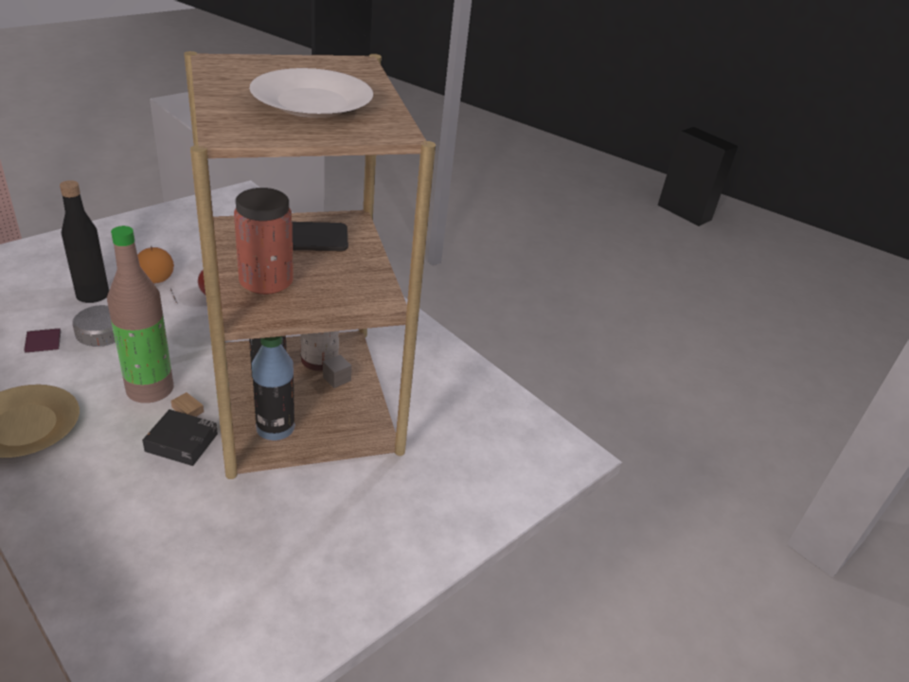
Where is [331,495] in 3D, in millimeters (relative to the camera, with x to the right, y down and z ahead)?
(-183, 231, 1149)

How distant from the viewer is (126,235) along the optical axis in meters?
1.096

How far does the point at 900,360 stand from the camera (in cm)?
178.4

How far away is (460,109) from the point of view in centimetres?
459.0

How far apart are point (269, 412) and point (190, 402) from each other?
0.166 metres

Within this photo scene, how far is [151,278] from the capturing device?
148.9 cm

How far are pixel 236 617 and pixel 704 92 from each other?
3632 millimetres

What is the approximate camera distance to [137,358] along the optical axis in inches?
47.27

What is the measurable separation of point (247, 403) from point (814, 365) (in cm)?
238.6

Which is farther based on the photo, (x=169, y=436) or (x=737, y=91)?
(x=737, y=91)

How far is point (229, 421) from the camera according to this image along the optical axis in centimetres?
108.3

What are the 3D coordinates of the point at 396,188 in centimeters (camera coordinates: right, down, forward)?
(-28.0, -73.0, 369.3)

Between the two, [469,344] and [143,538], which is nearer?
[143,538]

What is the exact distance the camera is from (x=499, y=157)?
13.471ft

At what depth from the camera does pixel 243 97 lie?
38.04 inches

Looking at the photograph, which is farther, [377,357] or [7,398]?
[377,357]

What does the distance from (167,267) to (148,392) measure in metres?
0.341

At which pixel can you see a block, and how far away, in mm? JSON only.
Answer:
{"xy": [187, 404], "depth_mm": 1243}
